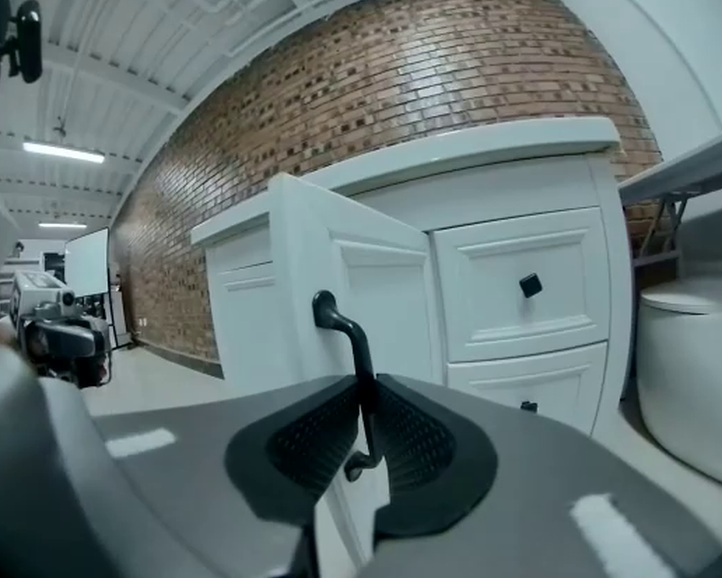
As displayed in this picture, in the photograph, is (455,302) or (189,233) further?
(189,233)

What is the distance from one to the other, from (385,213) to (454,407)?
0.313m

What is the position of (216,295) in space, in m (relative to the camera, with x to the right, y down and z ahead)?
(-0.422, 0.026, 0.553)

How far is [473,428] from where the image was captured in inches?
2.18

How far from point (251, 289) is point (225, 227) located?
163 millimetres

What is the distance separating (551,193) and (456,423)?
0.346 metres

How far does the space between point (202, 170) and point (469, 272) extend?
6.284 ft

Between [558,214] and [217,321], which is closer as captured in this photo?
[558,214]

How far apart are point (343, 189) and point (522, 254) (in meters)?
0.299

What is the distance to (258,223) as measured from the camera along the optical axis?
1.466 feet

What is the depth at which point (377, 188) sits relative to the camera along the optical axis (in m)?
0.334

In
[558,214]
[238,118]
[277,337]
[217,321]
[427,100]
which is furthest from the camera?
[238,118]

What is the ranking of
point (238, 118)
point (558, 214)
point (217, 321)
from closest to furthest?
point (558, 214) < point (217, 321) < point (238, 118)

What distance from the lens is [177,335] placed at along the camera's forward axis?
1.613 m

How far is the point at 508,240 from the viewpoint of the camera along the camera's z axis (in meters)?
0.256

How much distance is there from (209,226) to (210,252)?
0.102m

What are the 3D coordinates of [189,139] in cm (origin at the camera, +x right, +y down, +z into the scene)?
(-158.1, -133.0, 134.9)

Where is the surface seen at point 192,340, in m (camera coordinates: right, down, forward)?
(-1.409, 0.454, 1.500)

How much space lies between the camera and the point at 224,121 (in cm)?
114.9

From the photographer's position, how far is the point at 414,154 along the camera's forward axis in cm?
27.5

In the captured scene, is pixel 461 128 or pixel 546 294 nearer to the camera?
pixel 546 294

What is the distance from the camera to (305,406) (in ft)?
0.236

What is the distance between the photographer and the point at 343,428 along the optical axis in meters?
0.093
